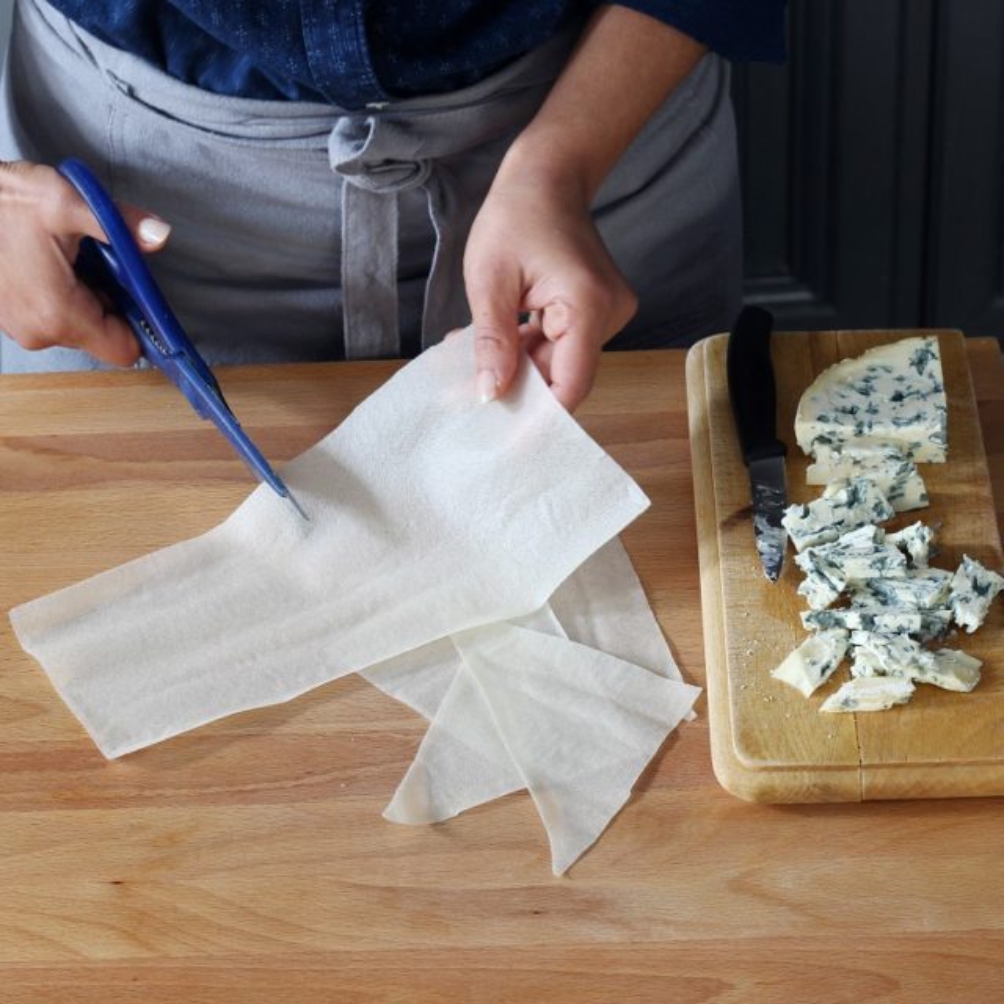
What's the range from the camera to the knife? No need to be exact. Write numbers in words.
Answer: One hundred eighteen centimetres.
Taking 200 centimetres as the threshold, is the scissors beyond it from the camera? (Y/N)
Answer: N.
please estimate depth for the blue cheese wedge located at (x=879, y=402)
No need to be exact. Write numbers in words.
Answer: One hundred nineteen centimetres.
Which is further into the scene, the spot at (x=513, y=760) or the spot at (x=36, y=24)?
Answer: The spot at (x=36, y=24).
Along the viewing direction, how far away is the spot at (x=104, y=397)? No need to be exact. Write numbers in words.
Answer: One hundred twenty-seven centimetres.
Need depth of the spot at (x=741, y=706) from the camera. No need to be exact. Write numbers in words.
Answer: One hundred six centimetres.
